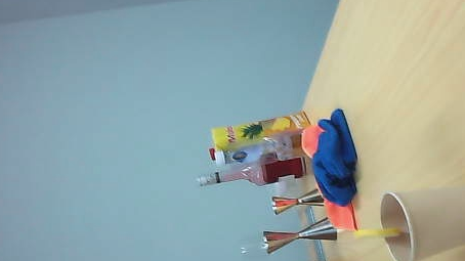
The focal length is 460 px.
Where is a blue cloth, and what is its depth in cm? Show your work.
Pixel: (335, 158)
Edge pixels: (334, 110), (334, 203)
Size in the image = 203 - 110 = 93 px
True size: about 17.2 cm
Depth = focal length * true size / size in the image = 460 * 17.2 / 93 = 85.1 cm
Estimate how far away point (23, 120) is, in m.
2.102
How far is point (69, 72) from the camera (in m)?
2.218
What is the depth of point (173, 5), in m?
2.452
